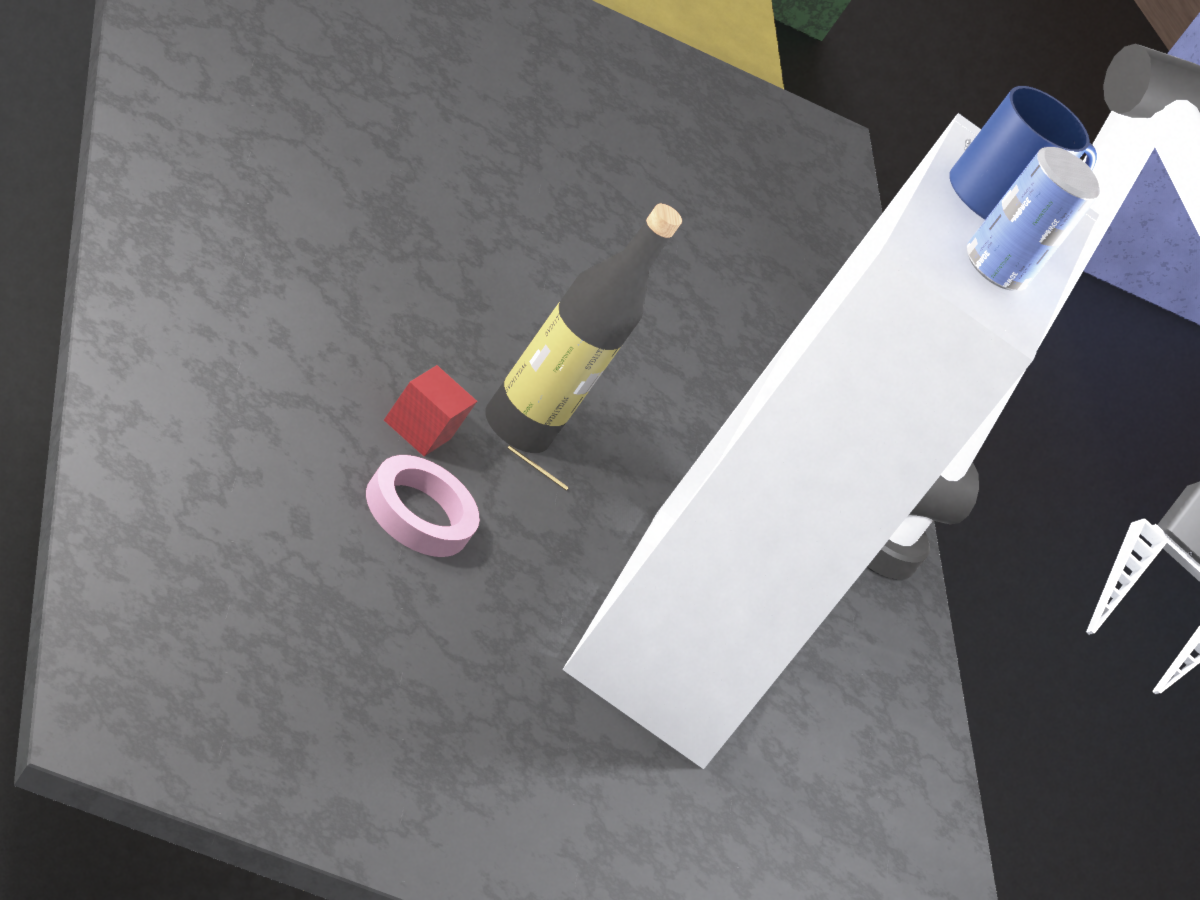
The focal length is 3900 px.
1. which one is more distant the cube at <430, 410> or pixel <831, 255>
pixel <831, 255>
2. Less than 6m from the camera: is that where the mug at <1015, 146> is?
yes
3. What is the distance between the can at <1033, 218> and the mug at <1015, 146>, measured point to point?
~0.11m
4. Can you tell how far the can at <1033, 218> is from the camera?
~3.43m
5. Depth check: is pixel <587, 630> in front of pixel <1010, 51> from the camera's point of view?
yes
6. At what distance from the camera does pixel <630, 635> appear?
~3.67m
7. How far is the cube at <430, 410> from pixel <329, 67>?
~0.60m
